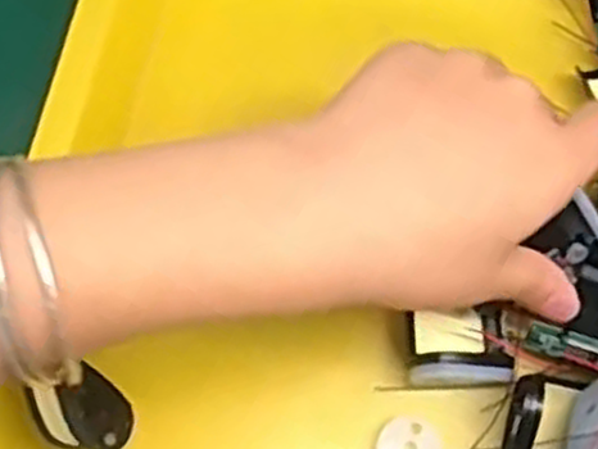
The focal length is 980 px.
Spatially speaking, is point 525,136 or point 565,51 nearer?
point 525,136

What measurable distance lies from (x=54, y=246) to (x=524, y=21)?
0.226 metres

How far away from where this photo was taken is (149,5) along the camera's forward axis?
0.368m

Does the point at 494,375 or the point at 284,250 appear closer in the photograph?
the point at 284,250

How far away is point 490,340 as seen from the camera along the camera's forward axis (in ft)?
1.103

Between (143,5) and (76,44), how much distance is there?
0.030 metres

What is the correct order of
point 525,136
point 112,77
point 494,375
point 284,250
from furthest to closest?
1. point 112,77
2. point 494,375
3. point 525,136
4. point 284,250

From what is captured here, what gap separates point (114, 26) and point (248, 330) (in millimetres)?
122

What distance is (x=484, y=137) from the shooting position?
0.265m

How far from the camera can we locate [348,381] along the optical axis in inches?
13.25

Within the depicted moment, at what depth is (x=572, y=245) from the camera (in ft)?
1.047

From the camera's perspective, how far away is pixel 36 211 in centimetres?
22.3

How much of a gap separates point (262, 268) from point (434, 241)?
47 millimetres

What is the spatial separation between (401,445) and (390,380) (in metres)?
0.022

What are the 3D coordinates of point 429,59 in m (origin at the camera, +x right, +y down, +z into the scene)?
(0.037, -0.047, 0.278)

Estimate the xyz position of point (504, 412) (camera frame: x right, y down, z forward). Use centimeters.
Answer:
(6.8, 6.2, 32.4)

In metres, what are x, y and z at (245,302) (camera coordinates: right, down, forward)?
(-0.013, 0.018, 0.233)

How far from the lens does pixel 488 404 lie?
32.5cm

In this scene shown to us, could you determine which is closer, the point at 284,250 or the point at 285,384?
the point at 284,250

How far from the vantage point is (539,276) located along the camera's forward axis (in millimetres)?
307

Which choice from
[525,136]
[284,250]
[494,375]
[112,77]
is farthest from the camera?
[112,77]

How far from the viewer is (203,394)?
0.337 meters

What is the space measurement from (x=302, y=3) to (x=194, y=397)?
0.506 ft
